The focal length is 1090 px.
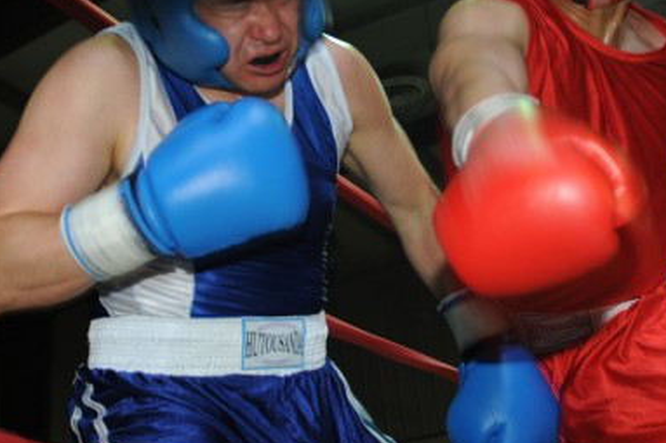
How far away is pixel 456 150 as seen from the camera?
1441 millimetres

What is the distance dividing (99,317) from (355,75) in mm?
544

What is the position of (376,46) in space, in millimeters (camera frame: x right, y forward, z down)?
(314, 7791, -1269)

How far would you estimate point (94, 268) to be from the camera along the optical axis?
1.19 metres

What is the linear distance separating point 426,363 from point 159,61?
44.7 inches

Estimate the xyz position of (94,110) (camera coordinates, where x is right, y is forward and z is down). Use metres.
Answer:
(-0.30, 1.36, -0.14)

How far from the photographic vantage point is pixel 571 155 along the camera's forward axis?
3.76 ft

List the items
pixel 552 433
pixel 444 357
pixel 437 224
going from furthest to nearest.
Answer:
pixel 444 357, pixel 552 433, pixel 437 224

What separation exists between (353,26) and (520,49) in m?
6.30

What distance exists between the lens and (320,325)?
1.55m

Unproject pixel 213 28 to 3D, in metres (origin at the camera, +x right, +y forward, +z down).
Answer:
(-0.16, 1.40, -0.25)

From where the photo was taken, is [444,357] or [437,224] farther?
[444,357]

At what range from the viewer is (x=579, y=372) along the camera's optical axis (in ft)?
5.93

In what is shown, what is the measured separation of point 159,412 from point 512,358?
637 mm

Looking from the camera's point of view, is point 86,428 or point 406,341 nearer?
point 86,428

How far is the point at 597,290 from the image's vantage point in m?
1.80

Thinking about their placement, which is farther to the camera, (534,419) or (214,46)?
(534,419)

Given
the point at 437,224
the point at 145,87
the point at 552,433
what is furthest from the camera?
the point at 552,433

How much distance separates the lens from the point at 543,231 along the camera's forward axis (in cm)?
111

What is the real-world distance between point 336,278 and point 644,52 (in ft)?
37.0

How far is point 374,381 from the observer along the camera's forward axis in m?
12.9

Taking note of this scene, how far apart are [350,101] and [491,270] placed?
60 cm

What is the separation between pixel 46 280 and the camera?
3.98ft
